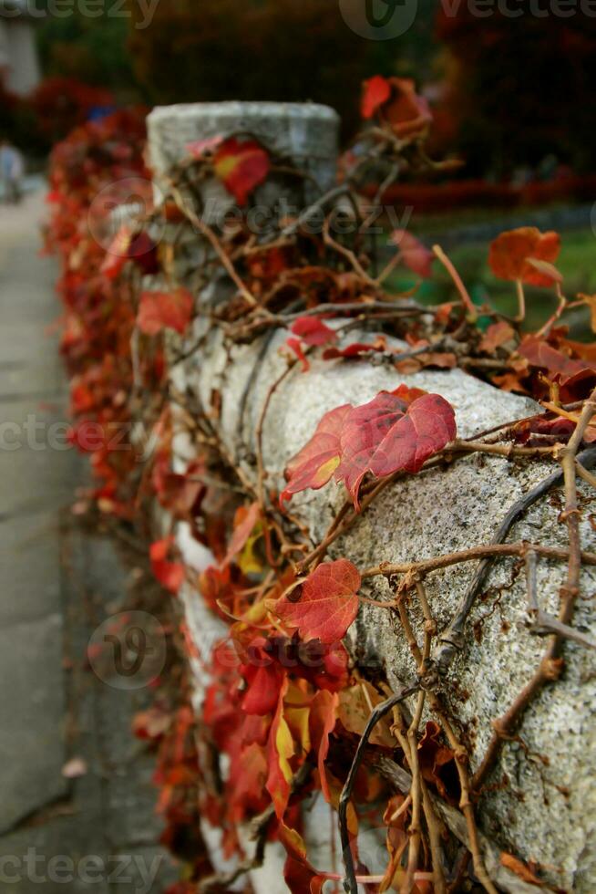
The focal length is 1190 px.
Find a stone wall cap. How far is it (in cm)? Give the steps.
Location: (244, 110)
Edge pixels: (148, 116), (333, 110)
Apparent size = sqrt((333 - 148)**2 + (116 - 110)**2) = 185 px
True size ~ 23.0 cm
Distance from the camera = focal length * true size / apparent size = 1190 * 23.0 / 185 = 147.9 cm
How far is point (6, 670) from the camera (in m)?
1.849
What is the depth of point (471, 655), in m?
0.951
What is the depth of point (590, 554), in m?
0.927
